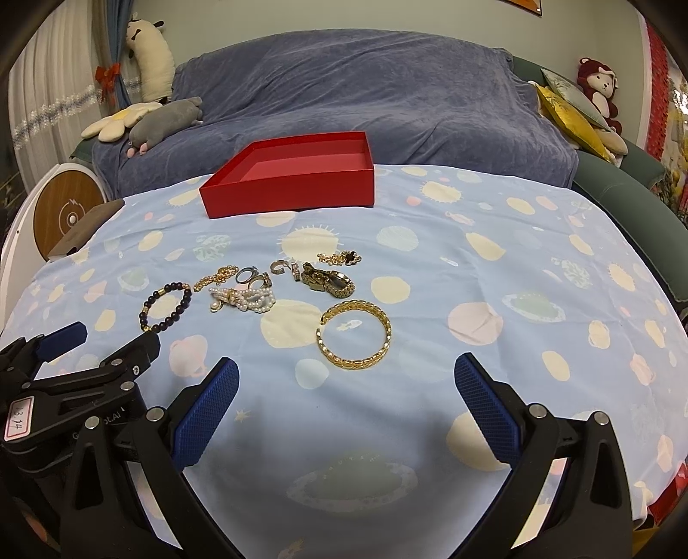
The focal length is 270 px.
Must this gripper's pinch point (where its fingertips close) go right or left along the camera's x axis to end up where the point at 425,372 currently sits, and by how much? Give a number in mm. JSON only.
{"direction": "right", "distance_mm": 56}

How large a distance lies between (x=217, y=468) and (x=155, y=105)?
1658mm

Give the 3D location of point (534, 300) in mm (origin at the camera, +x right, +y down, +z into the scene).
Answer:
(185, 20, 209)

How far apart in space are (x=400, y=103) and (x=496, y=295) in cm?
107.8

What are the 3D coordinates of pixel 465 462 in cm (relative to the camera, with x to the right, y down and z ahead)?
(7.4, 11.1, 12.1)

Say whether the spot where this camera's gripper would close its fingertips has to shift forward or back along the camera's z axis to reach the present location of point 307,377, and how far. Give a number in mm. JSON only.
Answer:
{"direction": "forward", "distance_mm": 43}

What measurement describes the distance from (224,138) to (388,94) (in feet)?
2.424

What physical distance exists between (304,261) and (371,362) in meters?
0.129

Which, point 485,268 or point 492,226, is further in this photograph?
point 492,226

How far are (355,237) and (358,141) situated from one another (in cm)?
30.2

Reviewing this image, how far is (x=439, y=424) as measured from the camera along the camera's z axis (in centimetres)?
14.2

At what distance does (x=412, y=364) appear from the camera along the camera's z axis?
176mm

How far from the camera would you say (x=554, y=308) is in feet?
0.653

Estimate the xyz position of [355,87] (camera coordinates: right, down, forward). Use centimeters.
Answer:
(5.3, -87.5, 98.2)

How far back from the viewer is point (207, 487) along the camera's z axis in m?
0.110

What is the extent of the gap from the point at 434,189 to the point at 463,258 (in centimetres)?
16.6

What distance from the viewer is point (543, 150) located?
73.4cm

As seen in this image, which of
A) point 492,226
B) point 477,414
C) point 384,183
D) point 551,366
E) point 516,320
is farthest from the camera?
point 384,183

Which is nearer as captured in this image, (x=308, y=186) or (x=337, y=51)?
(x=308, y=186)

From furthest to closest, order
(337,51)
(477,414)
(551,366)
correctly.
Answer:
(337,51)
(551,366)
(477,414)

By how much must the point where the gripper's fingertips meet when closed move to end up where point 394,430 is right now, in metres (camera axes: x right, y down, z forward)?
(0.030, 0.057, 0.013)

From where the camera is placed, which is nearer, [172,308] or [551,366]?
[551,366]

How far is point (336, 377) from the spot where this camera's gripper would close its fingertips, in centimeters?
5.2

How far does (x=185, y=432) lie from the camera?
0.060 m

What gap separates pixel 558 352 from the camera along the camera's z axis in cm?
16.4

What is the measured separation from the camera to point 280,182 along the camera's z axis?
0.308 m

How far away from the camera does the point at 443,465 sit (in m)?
0.122
